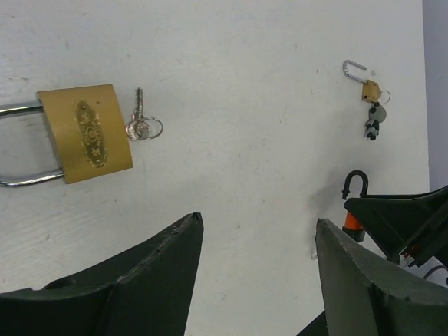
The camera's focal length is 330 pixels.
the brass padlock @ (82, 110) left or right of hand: left
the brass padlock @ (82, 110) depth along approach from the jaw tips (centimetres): 11.0
